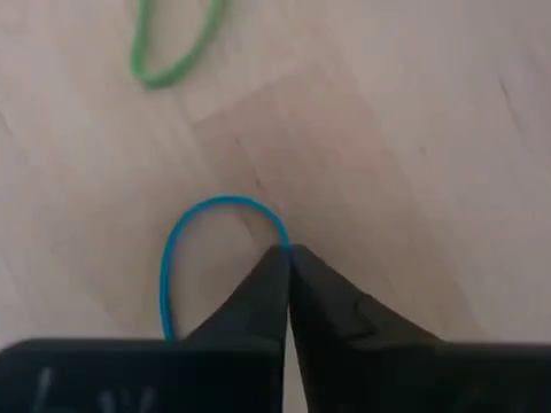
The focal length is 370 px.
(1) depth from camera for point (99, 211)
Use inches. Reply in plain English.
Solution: It's roughly 3.7 in from the lens.
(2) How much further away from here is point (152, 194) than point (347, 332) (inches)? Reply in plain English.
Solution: Looks like 1.3 in.
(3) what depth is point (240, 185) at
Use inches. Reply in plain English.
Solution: 3.8 in.
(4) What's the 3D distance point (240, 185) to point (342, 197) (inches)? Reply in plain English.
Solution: approx 1.0 in
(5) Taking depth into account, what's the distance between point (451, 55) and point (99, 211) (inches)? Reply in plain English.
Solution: ~3.9 in
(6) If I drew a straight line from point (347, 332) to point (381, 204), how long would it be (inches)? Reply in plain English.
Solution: The distance is about 1.8 in.
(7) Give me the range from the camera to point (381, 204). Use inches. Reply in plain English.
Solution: Approximately 3.9 in.
